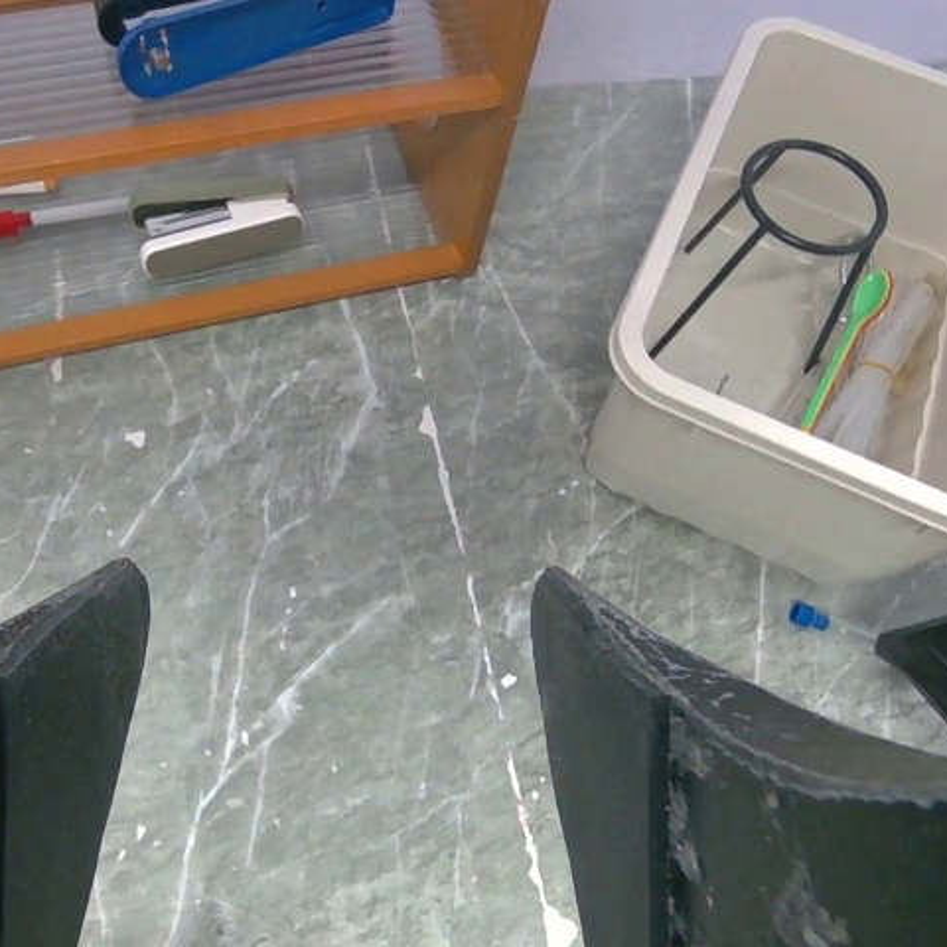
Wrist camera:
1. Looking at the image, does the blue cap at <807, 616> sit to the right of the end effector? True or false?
True
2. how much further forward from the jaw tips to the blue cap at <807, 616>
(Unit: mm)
167 mm
